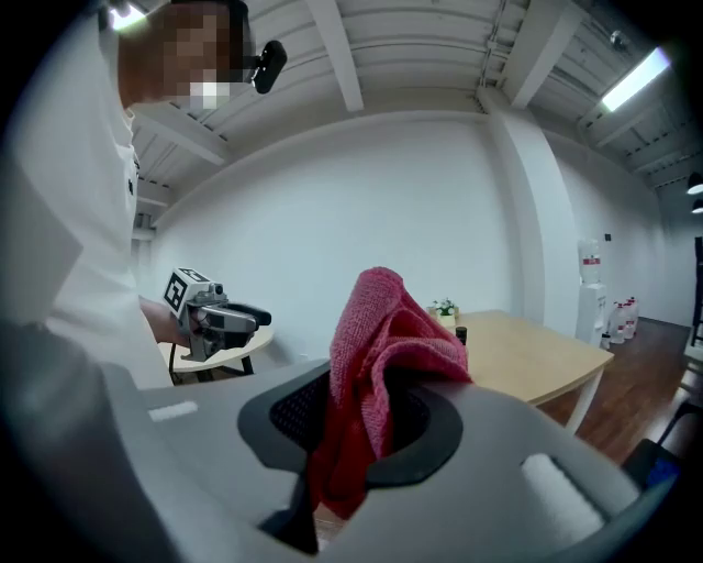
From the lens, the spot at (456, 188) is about 3.8 ft away.
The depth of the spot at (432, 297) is 4.1 ft.
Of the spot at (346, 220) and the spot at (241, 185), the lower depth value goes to the spot at (346, 220).
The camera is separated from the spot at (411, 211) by 4.0 ft.
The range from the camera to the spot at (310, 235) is 4.6 ft.
